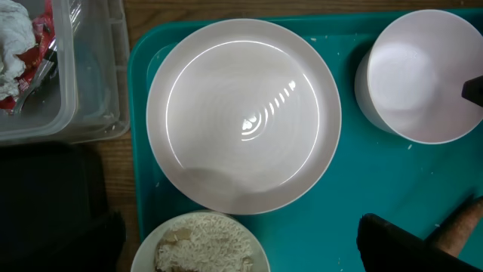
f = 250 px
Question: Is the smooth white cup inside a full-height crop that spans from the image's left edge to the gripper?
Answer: No.

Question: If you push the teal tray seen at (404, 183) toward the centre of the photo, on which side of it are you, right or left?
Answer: Right.

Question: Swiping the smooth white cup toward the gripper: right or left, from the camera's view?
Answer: Left.

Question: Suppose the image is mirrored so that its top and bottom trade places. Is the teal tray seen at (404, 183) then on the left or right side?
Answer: Right.

